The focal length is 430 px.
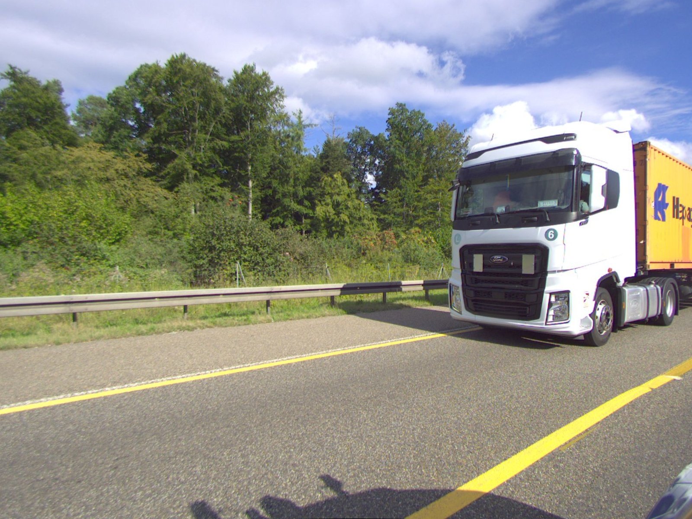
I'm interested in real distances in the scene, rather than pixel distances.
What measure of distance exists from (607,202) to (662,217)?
3.83m

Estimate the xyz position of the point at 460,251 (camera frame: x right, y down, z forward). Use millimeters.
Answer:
(2188, -147, 8141)

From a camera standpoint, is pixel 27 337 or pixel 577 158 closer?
pixel 577 158

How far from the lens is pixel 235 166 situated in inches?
2471

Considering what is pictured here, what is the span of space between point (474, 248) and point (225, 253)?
1294 centimetres

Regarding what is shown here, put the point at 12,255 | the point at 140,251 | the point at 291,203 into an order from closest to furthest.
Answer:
the point at 12,255
the point at 140,251
the point at 291,203

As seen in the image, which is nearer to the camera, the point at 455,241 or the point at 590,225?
the point at 590,225

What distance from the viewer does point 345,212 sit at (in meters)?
39.2

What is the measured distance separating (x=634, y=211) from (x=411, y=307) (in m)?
6.06

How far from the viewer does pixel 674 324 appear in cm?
960

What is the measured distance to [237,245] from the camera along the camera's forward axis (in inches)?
707

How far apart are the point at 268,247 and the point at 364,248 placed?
1086 centimetres

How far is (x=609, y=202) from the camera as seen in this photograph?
6.78m

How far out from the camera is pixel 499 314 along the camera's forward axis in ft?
24.3

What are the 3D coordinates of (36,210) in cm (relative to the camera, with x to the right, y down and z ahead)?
(-1211, -184, 1700)

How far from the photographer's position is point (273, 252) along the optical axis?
18450mm

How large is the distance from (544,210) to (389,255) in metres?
18.2

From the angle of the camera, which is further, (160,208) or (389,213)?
(389,213)

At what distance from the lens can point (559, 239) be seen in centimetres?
671

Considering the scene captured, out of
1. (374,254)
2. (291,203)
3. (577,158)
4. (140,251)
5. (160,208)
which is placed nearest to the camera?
(577,158)

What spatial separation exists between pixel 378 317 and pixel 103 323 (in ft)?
20.2

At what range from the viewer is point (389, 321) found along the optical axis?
985 cm

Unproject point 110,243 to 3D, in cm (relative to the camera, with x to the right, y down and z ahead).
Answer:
(-1051, -70, 1934)
